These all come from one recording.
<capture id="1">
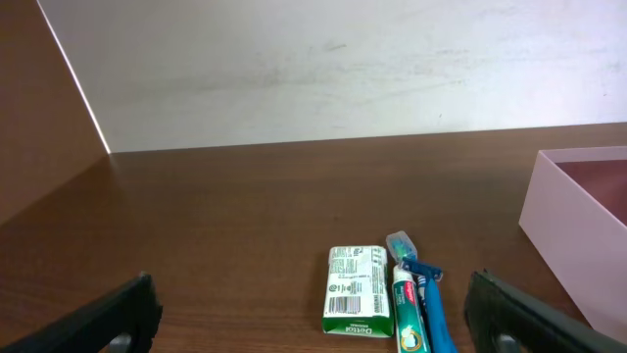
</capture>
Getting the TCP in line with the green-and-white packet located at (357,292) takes 4cm right and 13cm down.
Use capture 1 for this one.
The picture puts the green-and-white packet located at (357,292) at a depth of 26cm.
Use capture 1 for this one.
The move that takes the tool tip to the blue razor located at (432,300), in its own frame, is 10cm right, 13cm down and 12cm forward.
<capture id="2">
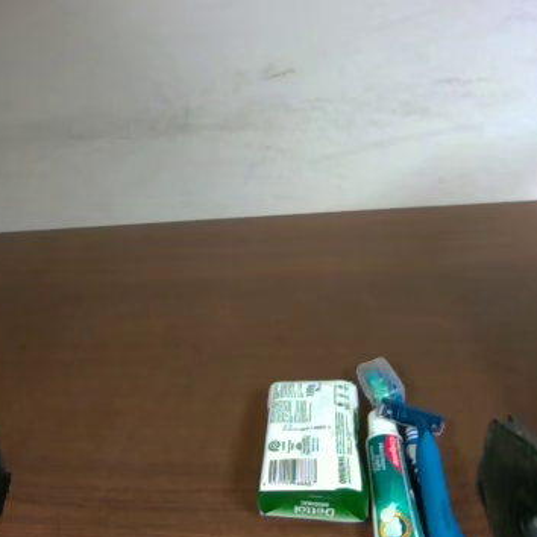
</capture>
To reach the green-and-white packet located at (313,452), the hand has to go right.
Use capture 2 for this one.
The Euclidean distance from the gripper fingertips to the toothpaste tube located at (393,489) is 19cm.
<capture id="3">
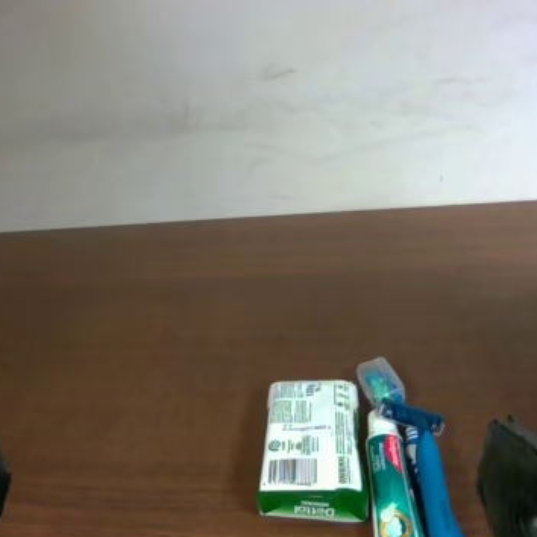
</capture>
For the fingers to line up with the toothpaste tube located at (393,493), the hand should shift 8cm right.
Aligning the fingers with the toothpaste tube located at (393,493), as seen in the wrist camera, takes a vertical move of 14cm down.
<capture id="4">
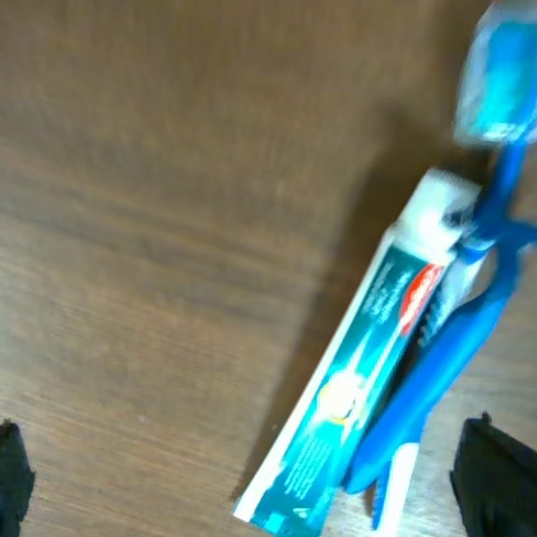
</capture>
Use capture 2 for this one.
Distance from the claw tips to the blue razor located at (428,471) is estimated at 20cm.
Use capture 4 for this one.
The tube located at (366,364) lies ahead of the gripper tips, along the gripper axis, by 6cm.
